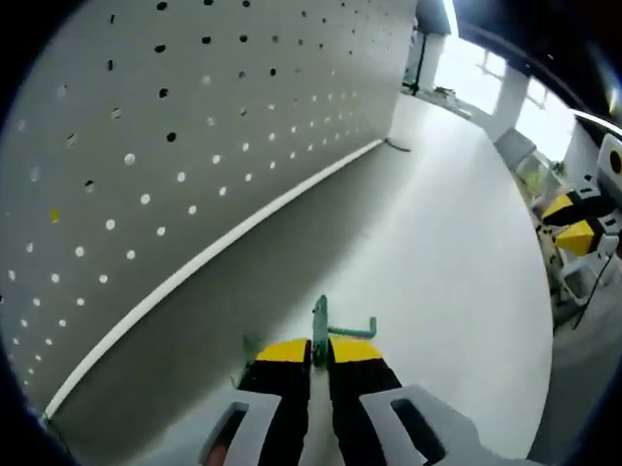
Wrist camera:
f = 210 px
Q: how far apart the spot at pixel (244, 365) and the white perforated metal pegboard near (192, 143)
A: 0.134 m.
Q: how far apart the spot at pixel (490, 183) and the spot at pixel (380, 402)
A: 0.494 m.
Q: how far apart the spot at pixel (324, 202) and the spot at pixel (452, 310)
A: 0.161 m.
Q: how far apart the spot at pixel (410, 338) and the spot at pixel (420, 101)
A: 1.594 m.
